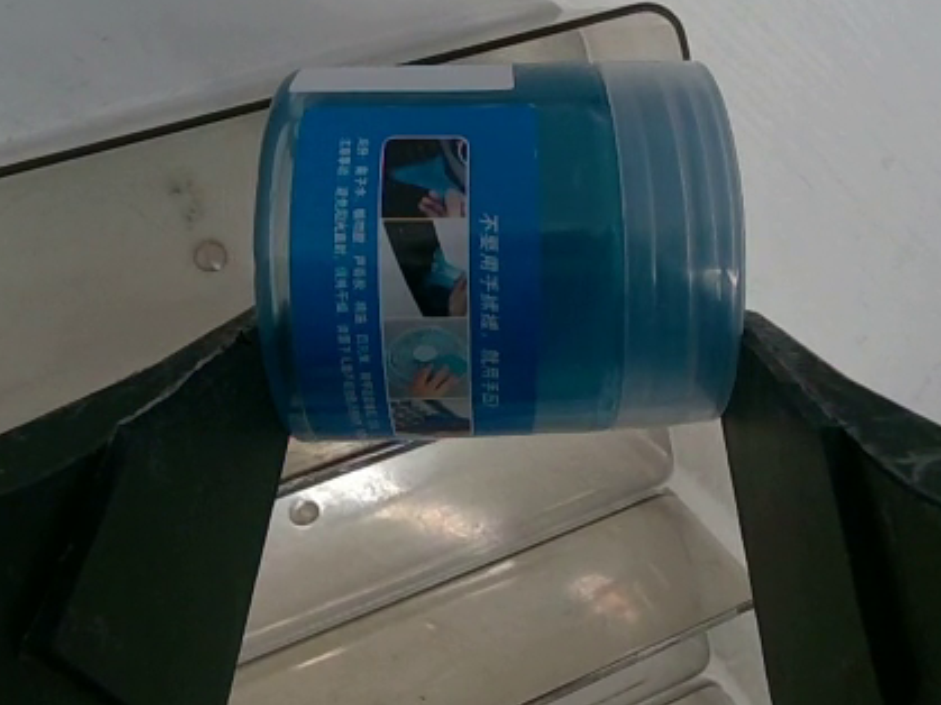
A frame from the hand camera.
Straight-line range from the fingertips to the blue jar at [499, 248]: 3.2 cm.
